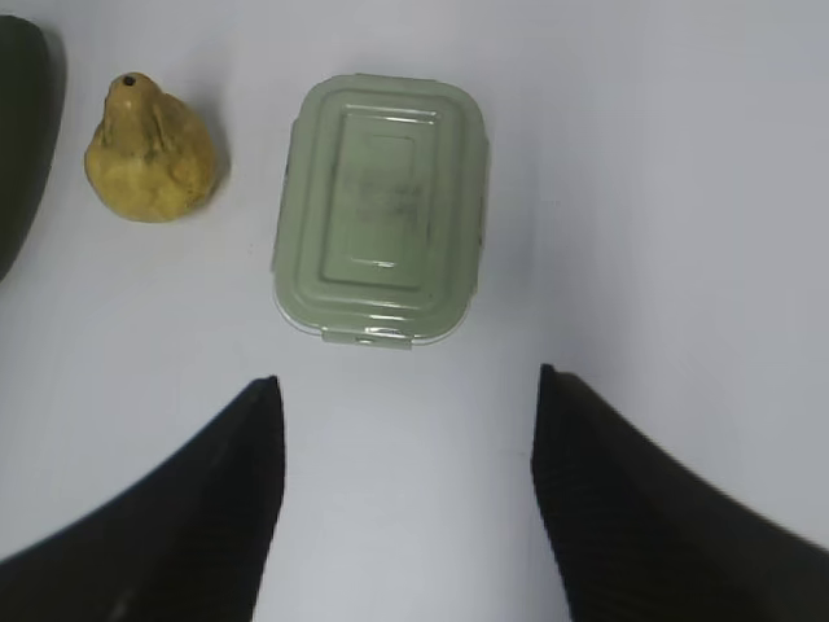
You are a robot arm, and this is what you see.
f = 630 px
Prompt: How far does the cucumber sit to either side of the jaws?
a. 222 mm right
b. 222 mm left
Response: b

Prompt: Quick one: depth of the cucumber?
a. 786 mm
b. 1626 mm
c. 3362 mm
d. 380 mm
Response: d

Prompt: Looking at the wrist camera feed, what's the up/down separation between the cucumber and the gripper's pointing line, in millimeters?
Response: 11 mm up

